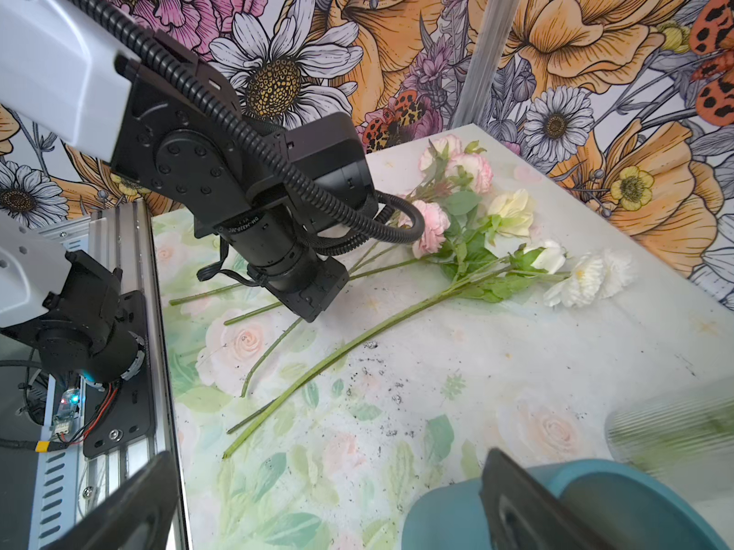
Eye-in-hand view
[request] i'm wondering: would 0.3 m forward take the fingertips past the vase located at (684, 429)?
[reply] yes
[request] Does the vase located at (684, 429) have to shift right to be in line with the gripper, which stays put?
[reply] no
[request] Measured directly from the gripper's fingertips, is the teal rounded plastic tub located at (588, 504) at most 0.2 m away?
[reply] yes
